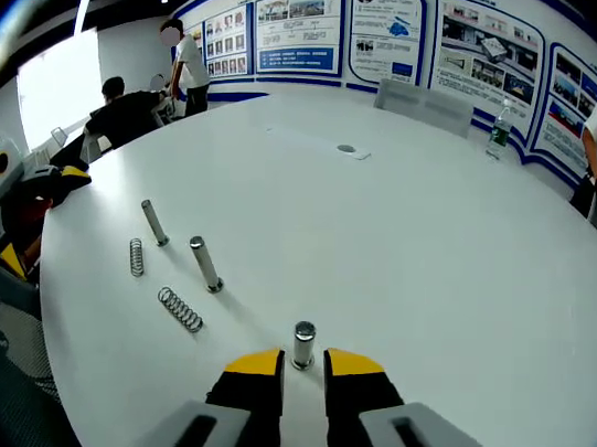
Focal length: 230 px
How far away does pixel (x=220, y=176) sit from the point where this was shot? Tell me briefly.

The estimated depth of pixel (x=220, y=176) from the camera is 36.5 cm.

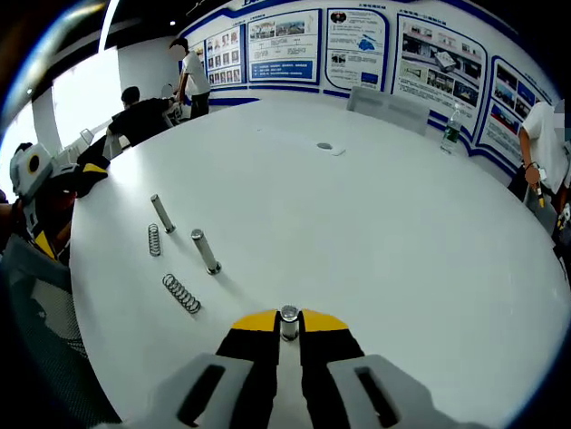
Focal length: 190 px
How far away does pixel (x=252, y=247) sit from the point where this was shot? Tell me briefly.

The estimated depth of pixel (x=252, y=247) from the camera is 21.6 cm.

